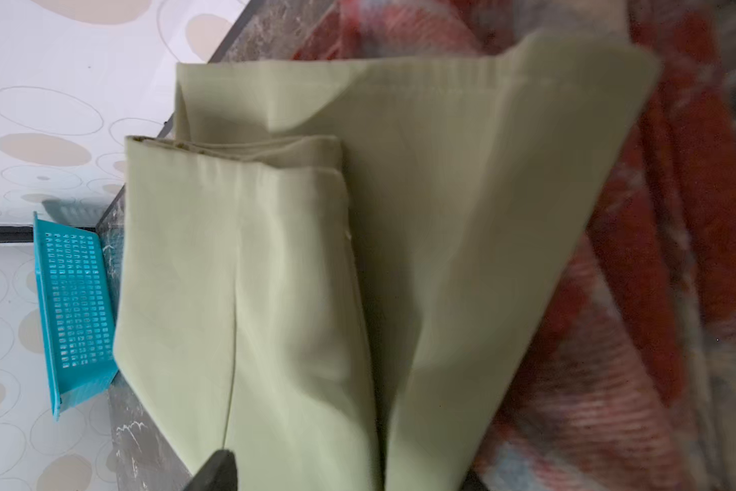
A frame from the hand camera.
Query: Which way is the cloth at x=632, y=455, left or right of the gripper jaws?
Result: right
